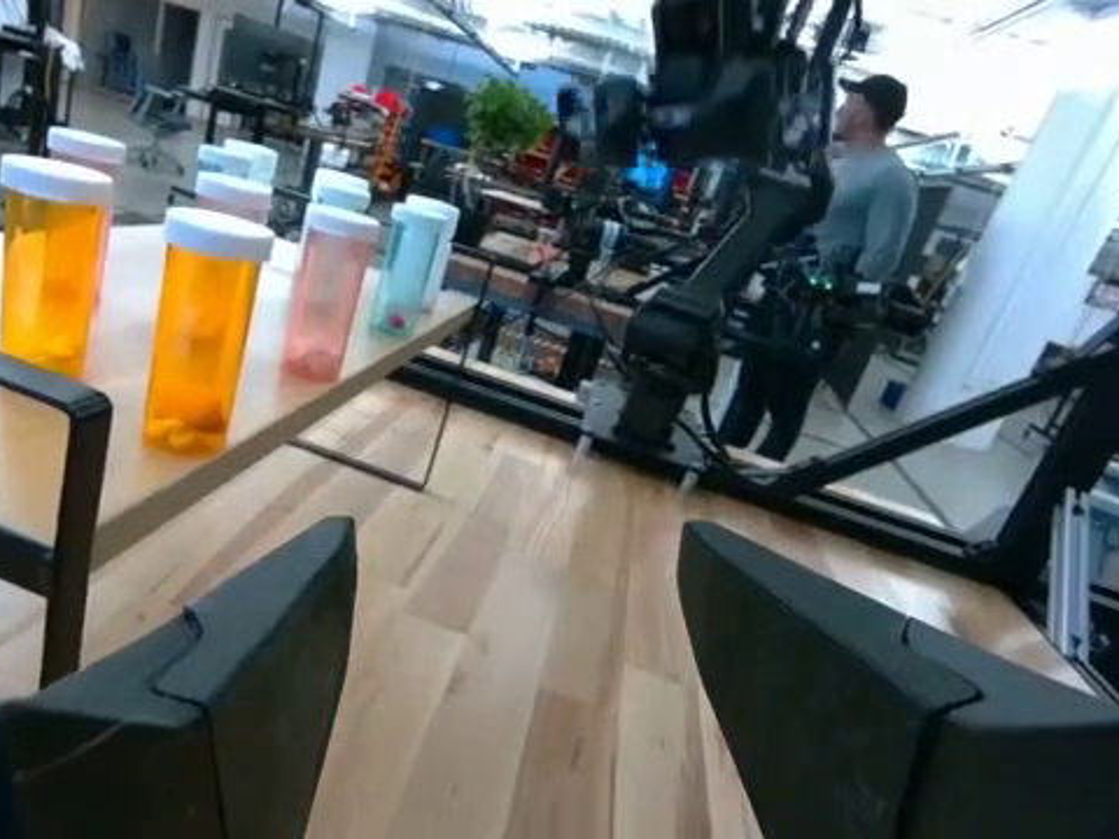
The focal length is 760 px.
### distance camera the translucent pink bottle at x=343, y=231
26cm

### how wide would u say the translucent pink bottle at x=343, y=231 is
2cm

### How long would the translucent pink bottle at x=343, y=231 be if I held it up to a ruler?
6cm

